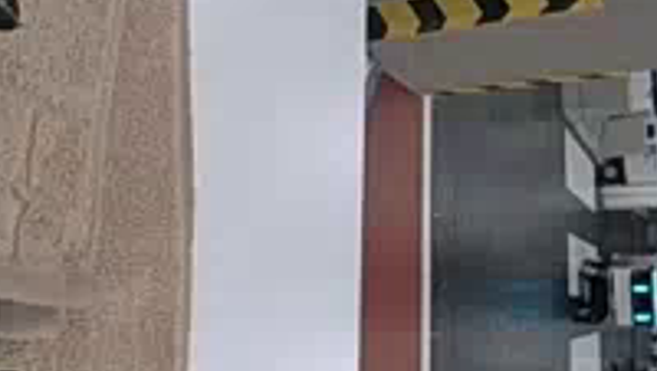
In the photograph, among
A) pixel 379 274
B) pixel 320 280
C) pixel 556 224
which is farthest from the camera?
pixel 556 224

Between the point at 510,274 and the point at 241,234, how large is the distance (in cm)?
430.5

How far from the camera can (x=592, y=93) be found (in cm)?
666.0

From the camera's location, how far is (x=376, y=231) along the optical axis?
2.712 m

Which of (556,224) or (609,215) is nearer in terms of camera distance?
(556,224)

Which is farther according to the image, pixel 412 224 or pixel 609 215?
pixel 609 215

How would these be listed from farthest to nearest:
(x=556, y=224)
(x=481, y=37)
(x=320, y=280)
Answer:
(x=556, y=224) → (x=481, y=37) → (x=320, y=280)

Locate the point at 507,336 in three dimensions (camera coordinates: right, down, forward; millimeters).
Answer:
(1075, 916, 4341)

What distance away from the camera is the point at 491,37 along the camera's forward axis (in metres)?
2.291

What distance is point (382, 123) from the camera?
278.8 centimetres

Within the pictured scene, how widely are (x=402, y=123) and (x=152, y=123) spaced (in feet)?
8.915

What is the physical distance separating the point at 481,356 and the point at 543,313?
1677 mm

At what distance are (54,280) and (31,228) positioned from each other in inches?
0.79

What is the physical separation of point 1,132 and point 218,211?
13.6 cm

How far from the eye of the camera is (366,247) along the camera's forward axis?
8.634 feet

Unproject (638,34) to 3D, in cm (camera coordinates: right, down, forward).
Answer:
(95.8, -46.8, 224.9)

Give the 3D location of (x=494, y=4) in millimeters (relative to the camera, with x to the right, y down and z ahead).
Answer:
(480, -526, 2106)

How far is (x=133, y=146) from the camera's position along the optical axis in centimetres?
27.3

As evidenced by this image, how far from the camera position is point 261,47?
1.252 ft

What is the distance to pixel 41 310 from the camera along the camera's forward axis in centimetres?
22.6

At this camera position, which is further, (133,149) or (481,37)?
(481,37)

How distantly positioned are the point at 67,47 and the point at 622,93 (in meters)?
7.025

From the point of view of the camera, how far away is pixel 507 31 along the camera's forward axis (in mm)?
2246
